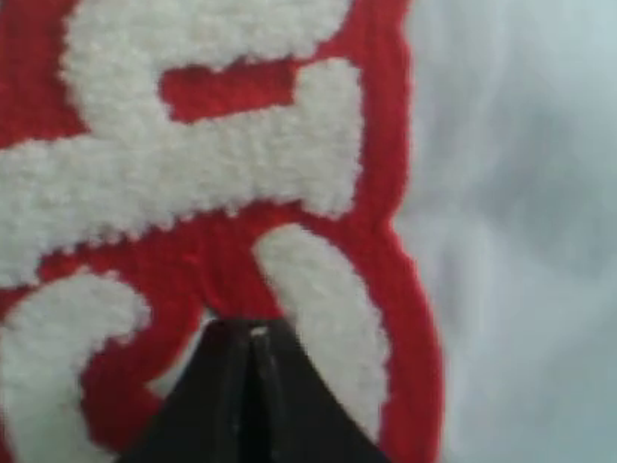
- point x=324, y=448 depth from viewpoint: 81 millimeters
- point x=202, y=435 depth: 83 millimeters
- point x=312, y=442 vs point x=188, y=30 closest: point x=312, y=442
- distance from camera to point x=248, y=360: 101 millimeters
